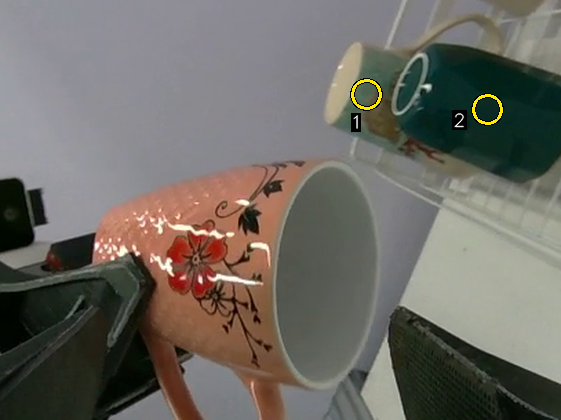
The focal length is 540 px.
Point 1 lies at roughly 17.3 inches from the camera.
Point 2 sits 11.6 inches from the gripper's fingertips.
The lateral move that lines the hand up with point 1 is 3.8 inches to the right.
